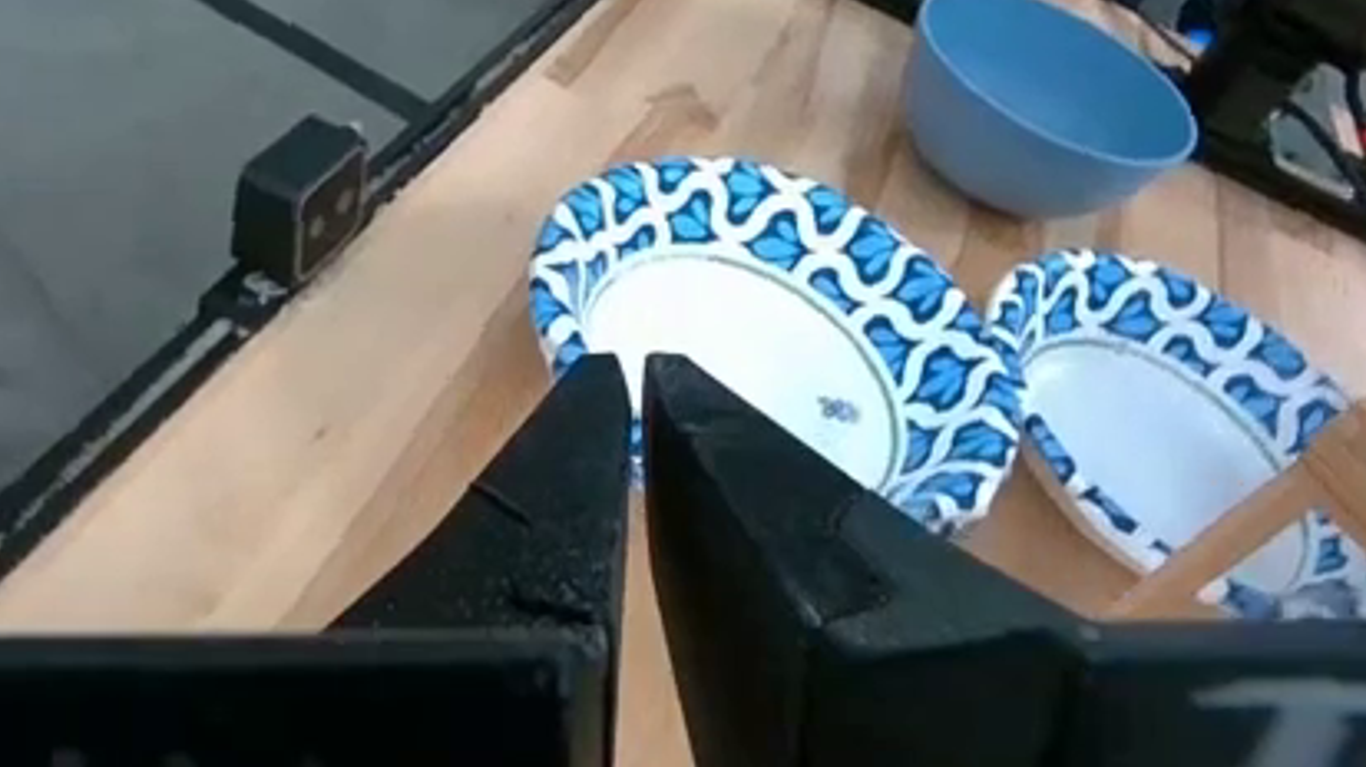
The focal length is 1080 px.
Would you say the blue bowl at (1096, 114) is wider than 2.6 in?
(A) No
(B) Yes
(B) Yes
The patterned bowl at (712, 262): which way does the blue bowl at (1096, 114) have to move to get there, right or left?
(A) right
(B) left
(B) left
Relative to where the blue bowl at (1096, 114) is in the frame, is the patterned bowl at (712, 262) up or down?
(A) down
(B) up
(A) down
